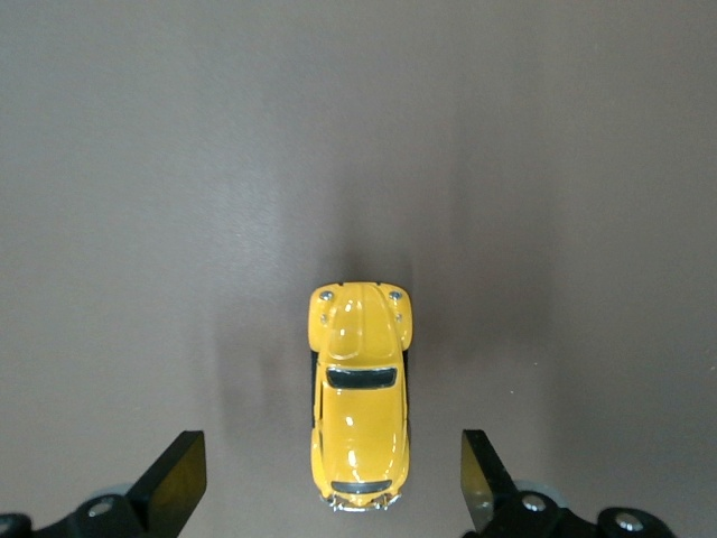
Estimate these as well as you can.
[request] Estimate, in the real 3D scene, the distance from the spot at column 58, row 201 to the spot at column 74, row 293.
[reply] about 1.7 in
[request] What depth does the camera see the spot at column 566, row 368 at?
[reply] about 8.5 in
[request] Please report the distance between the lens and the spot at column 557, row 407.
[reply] about 8.6 in
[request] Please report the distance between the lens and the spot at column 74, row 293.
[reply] about 8.0 in
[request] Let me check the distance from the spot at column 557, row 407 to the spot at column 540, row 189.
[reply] about 4.3 in
